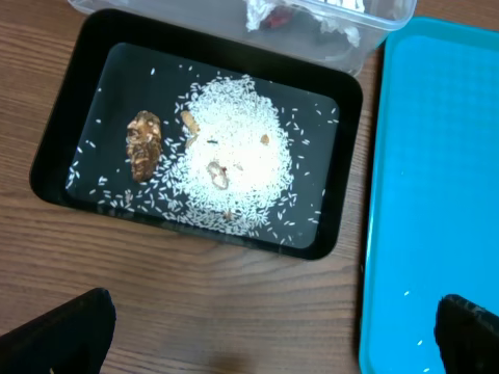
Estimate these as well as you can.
Lateral offset direction of the teal tray @ column 487, row 229 relative to the TCP: left or right? Return JSON.

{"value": "right"}

For a straight-on approach to the black tray @ column 128, row 45, what lateral and vertical repositioning does the gripper need first, in cm? Return JSON. Positive means right and down.

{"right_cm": -15.2, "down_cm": -5.3}

how much further does the gripper need to advance to be level with the teal tray @ column 487, row 229
(in cm) Return JSON.

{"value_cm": 24.0}

What is the projected distance from the fingertips to the black tray @ column 128, row 45 along the approach direction, in cm? Return JSON.

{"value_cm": 30.1}

